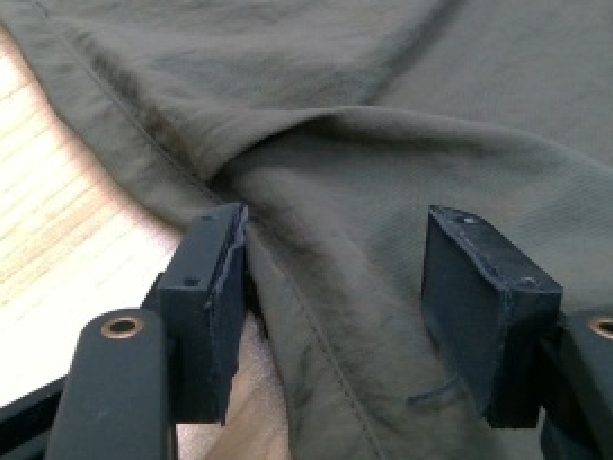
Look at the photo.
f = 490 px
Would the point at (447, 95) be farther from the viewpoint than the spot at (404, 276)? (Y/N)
Y.
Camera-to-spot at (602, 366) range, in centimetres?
6.1 cm.
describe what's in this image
Two dark gripper fingers are held open over a rumpled grey-green piece of fabric with a stitched hem, lying on a light wood-grain surface.
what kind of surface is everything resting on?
a light wood-grain surface
